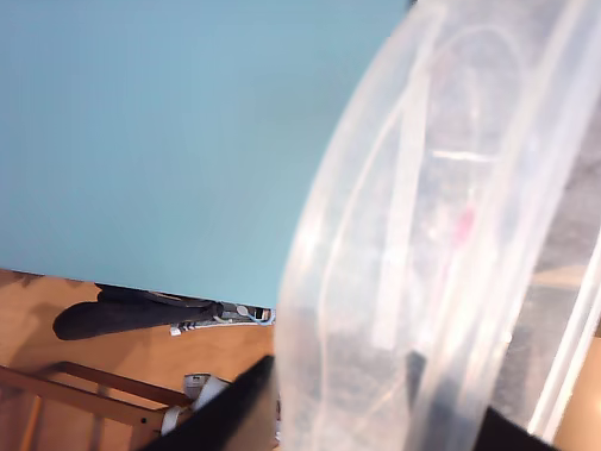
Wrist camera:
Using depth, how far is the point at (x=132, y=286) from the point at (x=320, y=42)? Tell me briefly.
Estimated: 12.0 inches.
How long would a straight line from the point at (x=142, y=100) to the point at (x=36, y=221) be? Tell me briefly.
~6.6 inches
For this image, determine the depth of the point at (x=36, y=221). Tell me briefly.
22.8 inches or so.
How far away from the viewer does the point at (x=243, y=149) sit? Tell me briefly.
Depth: 21.2 inches.
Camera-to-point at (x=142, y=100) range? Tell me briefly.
Roughly 22.5 inches.
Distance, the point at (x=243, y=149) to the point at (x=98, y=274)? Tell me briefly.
roughly 7.7 inches
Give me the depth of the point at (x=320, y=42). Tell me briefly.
21.0 inches from the camera.
